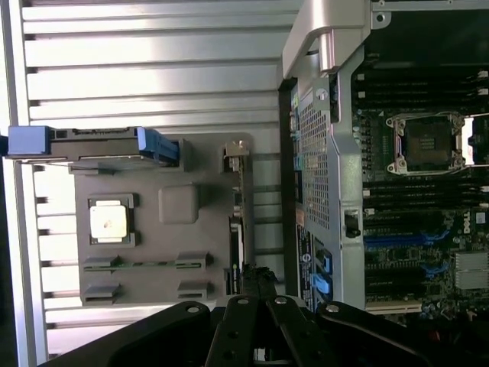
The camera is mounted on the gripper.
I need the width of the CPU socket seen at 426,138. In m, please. The CPU socket seen at 426,138 has a width of 0.081 m.
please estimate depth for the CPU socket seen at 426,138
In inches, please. The camera is separated from the CPU socket seen at 426,138 by 14.3 in.
